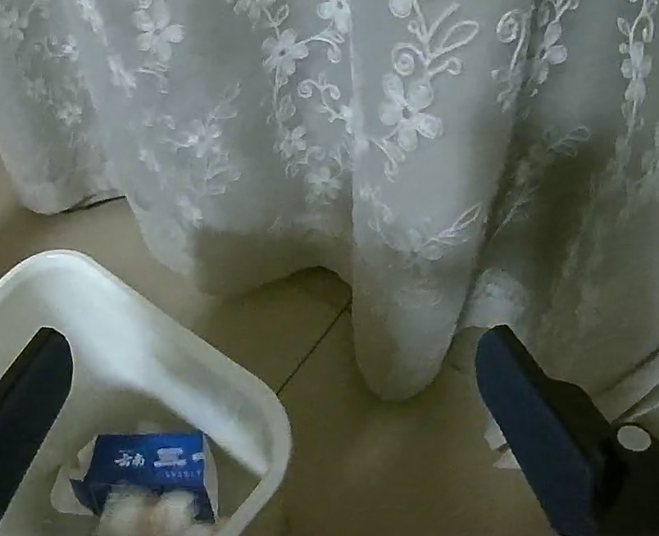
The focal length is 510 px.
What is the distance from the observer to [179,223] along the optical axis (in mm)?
477

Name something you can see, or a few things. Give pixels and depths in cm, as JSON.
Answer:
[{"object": "blue carton", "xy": [155, 459], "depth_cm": 38.5}]

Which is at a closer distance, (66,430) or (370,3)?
(370,3)

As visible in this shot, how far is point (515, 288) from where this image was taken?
1.448ft

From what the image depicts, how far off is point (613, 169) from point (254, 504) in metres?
0.266

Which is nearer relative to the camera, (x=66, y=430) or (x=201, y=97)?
(x=201, y=97)

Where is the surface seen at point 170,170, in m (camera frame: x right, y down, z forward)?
(-0.138, -0.083, 0.416)

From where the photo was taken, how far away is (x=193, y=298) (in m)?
0.581

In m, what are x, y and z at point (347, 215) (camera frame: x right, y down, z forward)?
(0.017, -0.050, 0.487)

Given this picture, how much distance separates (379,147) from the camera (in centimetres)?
26.7

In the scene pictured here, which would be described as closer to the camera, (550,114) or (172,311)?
(550,114)

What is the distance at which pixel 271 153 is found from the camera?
425 millimetres

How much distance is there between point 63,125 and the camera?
0.554 metres

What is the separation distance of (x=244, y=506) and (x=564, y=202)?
0.290 m

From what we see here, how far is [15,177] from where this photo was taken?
604mm

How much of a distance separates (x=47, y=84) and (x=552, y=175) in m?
0.545

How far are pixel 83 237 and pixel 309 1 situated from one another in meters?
0.490

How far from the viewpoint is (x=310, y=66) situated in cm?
37.2
